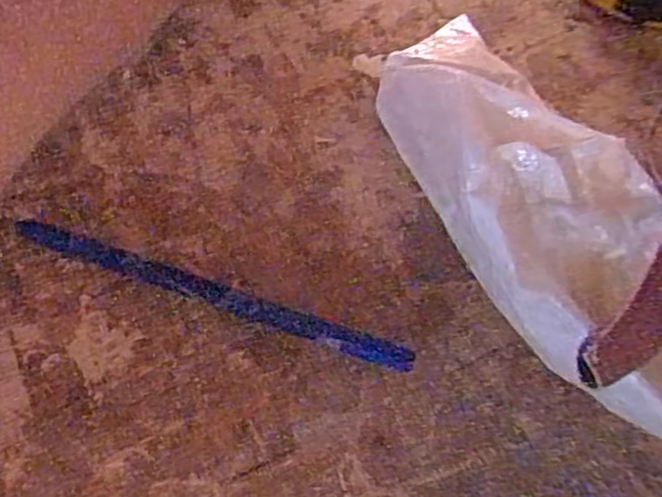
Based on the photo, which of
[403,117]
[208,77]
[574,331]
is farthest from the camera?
[208,77]

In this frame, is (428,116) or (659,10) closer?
(428,116)

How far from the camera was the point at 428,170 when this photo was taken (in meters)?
0.229

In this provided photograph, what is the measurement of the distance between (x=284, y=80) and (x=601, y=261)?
0.131 metres

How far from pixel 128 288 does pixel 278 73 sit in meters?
0.108

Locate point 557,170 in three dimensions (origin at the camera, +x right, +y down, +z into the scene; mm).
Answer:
(59, -21, 199)

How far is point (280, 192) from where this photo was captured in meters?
0.246

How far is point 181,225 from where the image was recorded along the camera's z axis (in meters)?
0.233

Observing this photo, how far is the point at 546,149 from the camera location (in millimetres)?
202

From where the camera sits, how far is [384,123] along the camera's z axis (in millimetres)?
251

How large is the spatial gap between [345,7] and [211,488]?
196 mm

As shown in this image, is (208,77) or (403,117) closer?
(403,117)

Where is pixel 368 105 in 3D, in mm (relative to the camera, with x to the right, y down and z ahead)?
(12, -52, 258)

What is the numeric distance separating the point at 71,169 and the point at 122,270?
0.151ft

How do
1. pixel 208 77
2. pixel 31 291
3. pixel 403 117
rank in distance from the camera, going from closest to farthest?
pixel 31 291 < pixel 403 117 < pixel 208 77

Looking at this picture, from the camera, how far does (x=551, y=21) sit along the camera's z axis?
28.9 cm

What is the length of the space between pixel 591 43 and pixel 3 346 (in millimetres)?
247

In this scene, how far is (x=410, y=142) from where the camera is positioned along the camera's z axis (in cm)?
23.8

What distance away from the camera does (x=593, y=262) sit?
0.207 metres

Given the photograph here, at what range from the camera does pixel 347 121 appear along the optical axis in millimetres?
260

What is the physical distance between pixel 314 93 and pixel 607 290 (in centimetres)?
12.4

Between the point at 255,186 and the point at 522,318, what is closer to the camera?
the point at 522,318

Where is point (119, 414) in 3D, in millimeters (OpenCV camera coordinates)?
(-65, 51, 200)
